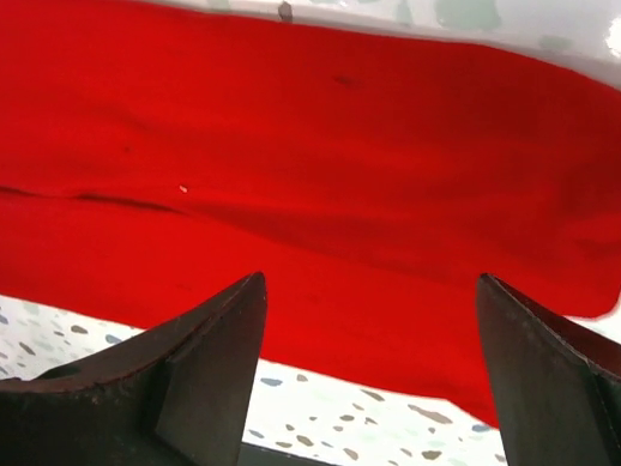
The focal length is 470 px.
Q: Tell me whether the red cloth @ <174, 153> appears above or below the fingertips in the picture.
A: above
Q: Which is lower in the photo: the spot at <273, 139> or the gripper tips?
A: the gripper tips
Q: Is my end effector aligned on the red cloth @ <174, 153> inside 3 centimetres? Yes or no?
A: no
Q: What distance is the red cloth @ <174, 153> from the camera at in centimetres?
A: 20.4 centimetres
